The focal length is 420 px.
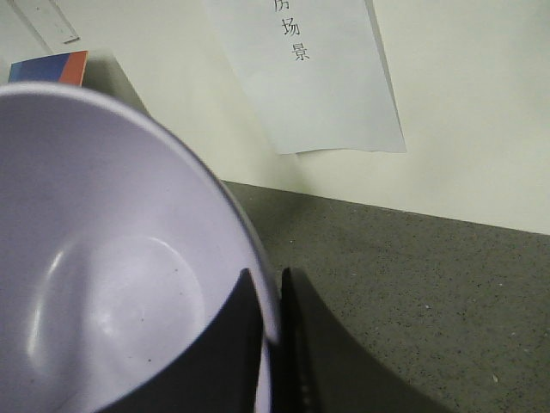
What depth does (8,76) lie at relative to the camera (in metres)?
1.178

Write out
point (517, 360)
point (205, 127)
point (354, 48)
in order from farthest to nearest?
point (205, 127) → point (354, 48) → point (517, 360)

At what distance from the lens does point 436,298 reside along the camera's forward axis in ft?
1.660

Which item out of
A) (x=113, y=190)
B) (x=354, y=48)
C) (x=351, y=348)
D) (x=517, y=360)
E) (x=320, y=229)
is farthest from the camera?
(x=320, y=229)

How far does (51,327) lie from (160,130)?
9.6cm

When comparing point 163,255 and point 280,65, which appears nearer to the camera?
point 163,255

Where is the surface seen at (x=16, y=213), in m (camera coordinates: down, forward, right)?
(0.003, 0.150, -0.090)

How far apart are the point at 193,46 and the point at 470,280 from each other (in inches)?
20.10

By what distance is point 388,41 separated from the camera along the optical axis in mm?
449

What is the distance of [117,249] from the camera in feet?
0.530

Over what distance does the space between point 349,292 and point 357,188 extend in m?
0.176

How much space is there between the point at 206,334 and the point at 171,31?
666 millimetres

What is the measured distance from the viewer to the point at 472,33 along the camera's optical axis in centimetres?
39.4

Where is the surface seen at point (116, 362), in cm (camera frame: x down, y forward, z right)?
(5.8, 15.8, -5.8)

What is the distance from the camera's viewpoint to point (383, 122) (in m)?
0.530

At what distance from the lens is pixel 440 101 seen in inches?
18.30

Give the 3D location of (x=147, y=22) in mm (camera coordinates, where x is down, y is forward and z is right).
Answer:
(-292, 681, -205)

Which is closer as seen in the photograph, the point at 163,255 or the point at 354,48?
the point at 163,255

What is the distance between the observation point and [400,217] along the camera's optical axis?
2.054 feet

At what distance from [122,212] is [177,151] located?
5.1 centimetres

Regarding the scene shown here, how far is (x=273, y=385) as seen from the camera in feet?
0.311

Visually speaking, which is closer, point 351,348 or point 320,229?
point 351,348

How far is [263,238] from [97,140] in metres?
0.596
